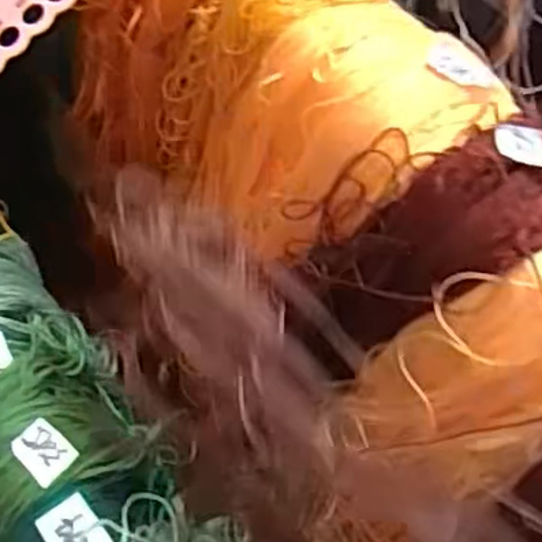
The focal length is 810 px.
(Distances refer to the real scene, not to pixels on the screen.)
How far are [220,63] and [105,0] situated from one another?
0.091 metres

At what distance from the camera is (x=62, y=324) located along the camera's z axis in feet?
1.202

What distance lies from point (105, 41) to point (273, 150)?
13.1 cm

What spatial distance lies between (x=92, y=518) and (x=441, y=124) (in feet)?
0.660

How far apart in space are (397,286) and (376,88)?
0.079 meters

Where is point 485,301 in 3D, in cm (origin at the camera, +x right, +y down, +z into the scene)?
(7.4, 1.0, 30.3)

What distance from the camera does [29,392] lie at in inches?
12.95

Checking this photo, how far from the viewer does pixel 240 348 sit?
267 millimetres

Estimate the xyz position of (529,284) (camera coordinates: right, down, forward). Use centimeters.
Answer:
(8.7, 0.4, 29.9)

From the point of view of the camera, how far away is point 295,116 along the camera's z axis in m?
0.352

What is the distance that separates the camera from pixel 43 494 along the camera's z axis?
304 mm

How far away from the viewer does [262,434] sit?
10.83 inches

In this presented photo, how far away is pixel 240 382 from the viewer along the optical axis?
0.270 metres

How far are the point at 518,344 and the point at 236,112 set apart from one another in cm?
16.5

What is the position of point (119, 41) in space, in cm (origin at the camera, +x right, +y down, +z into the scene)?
(-8.2, -12.4, 42.8)

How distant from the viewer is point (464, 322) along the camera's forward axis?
12.11 inches

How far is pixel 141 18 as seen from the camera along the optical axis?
40.5cm
